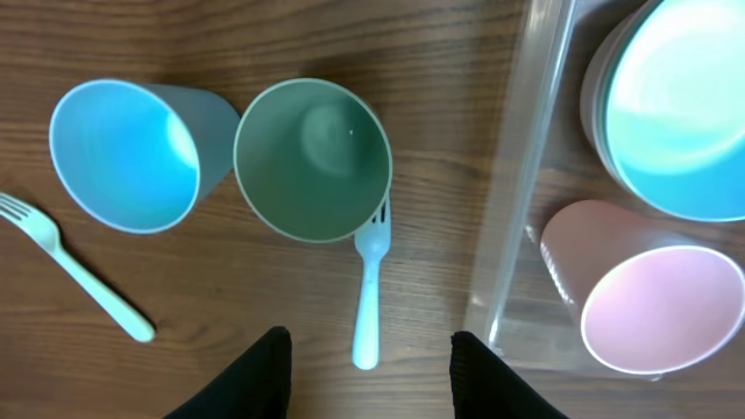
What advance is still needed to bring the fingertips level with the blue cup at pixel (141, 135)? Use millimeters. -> About 161 millimeters.
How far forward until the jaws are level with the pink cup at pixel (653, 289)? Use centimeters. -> 10.1 centimeters ahead.
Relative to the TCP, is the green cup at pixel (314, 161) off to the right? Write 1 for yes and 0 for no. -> 0
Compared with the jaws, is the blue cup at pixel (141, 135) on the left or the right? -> The blue cup at pixel (141, 135)? left.
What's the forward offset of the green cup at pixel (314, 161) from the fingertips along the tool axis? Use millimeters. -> 174 millimeters or so.
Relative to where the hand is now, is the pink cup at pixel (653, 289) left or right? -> Right!
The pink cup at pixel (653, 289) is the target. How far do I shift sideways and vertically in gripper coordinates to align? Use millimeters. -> Shift 159 millimeters to the right and 61 millimeters down.
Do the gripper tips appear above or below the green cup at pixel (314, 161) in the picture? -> The gripper tips appear below the green cup at pixel (314, 161) in the picture.
